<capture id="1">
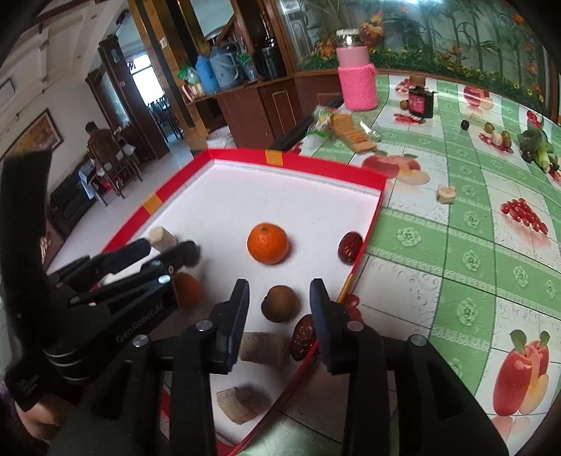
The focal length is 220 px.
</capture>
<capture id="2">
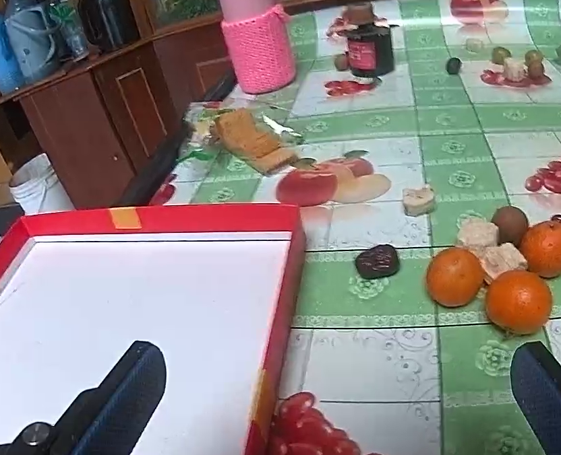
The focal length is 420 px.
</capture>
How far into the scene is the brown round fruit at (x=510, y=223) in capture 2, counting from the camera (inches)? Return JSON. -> {"value_in": 8.4}
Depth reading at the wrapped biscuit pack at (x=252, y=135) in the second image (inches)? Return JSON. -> {"value_in": 15.0}
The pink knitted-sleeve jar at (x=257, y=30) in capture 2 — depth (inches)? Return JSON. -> {"value_in": 17.7}
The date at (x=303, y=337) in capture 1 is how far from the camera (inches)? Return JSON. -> {"value_in": 4.7}
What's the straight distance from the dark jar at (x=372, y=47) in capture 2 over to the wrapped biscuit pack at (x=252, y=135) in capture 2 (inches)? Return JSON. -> {"value_in": 7.7}
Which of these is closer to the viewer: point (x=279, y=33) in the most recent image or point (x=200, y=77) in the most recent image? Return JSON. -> {"value": "point (x=279, y=33) in the most recent image"}
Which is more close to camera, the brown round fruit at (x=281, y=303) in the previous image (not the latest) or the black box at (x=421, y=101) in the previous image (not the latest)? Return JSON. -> {"value": "brown round fruit"}
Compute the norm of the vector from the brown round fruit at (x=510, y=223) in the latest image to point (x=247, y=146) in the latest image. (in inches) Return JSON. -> {"value_in": 9.4}
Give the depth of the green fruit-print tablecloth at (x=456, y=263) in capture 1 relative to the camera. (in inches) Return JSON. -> {"value_in": 5.3}
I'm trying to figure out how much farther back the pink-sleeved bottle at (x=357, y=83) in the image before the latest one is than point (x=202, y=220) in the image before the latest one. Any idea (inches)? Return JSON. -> {"value_in": 4.0}
